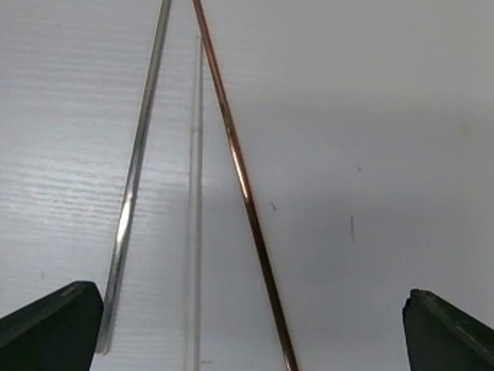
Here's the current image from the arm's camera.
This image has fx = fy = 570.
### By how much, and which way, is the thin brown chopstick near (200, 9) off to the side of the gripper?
0.034 m left.

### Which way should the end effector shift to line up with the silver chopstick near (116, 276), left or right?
Left.

